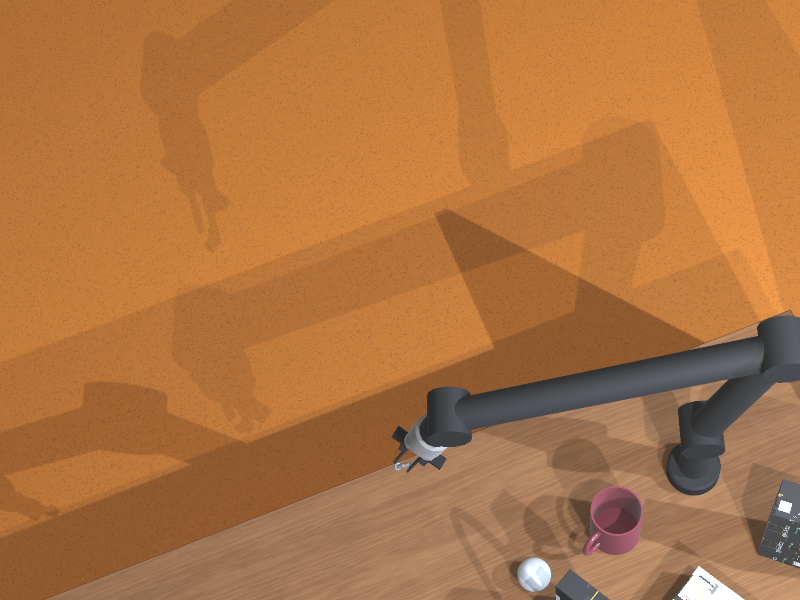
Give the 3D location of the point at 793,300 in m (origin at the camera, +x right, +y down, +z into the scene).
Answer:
(0.884, 0.001, 3.460)

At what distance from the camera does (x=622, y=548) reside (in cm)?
258.8

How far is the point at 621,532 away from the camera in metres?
2.631

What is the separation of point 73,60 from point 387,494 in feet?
5.805

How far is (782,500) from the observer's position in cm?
241.0

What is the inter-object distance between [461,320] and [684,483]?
993mm

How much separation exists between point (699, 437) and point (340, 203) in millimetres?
1451

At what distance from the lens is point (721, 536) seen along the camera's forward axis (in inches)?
102.95

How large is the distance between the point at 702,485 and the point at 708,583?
18.0 cm

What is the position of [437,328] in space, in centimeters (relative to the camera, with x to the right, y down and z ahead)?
(8.6, 6.5, 351.5)

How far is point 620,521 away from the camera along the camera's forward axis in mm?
2640

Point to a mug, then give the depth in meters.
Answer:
(614, 521), 2.641 meters

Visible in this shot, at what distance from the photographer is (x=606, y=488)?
100.79 inches

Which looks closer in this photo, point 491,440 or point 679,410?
point 679,410

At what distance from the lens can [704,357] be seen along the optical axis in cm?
223.5

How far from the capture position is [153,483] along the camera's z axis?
341.6cm

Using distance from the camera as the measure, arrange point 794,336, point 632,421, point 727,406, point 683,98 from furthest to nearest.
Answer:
point 683,98 → point 632,421 → point 727,406 → point 794,336

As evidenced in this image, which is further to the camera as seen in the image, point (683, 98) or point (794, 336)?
point (683, 98)
